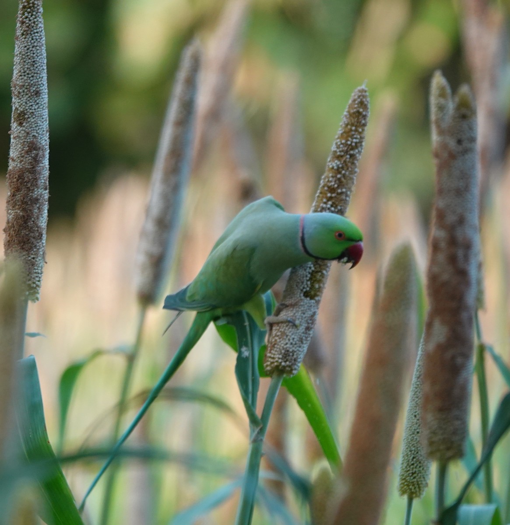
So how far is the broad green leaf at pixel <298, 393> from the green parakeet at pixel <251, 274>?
Straight line: 0.106 metres.

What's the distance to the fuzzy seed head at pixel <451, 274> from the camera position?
Somewhere near 0.634 metres.

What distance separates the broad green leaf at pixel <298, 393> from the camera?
Around 0.770 metres.

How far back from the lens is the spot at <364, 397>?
I'd say 0.658 metres.

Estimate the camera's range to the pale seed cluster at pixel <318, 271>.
The camera is 0.778 metres from the pale seed cluster at pixel <318, 271>.

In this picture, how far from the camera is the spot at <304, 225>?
Somewhere near 0.783 metres.

